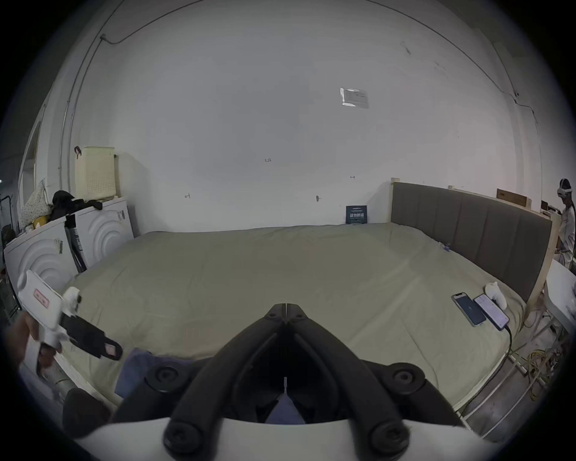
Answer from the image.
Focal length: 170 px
In this image, the depth of the surface at column 249, row 89 is roughly 95.1cm.
The range from the camera to the surface at column 379, row 287 is 46.9cm.
Measured from the camera, the surface at column 168, row 204 is 116.6cm away.
